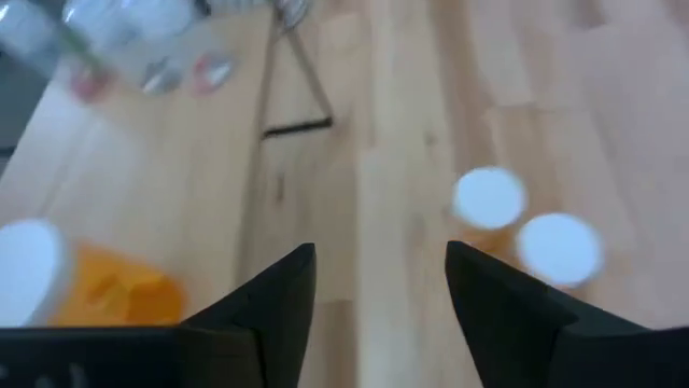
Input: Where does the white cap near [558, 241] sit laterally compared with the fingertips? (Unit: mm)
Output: 119 mm right
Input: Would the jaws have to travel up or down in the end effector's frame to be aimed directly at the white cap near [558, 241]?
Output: Down
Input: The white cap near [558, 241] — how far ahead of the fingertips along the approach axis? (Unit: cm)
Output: Roughly 9.5 cm
